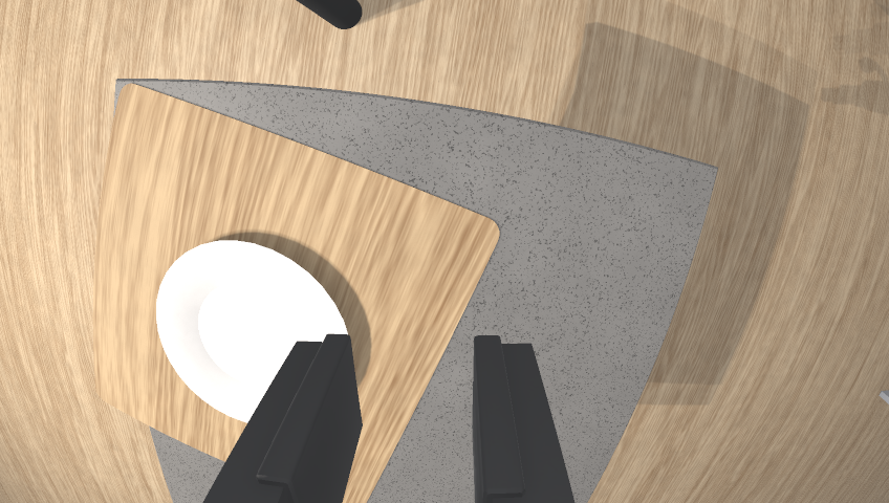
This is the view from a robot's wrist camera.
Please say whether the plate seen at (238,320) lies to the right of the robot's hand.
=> nope
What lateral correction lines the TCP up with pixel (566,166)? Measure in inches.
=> From here, 3.9 inches right.
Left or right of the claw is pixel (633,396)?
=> From what I can see, right.
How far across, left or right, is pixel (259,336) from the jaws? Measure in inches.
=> Something like 6.7 inches left.
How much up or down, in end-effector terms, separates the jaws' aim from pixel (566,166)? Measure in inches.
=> Shift 0.5 inches up to line up.
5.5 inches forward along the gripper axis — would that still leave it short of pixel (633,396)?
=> yep
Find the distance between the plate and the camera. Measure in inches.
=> 15.0 inches or so.
